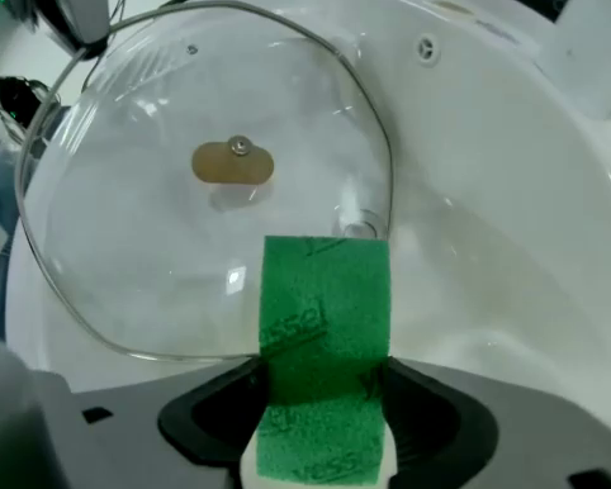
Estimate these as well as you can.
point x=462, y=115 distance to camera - 0.104 m
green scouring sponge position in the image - x=323, y=327
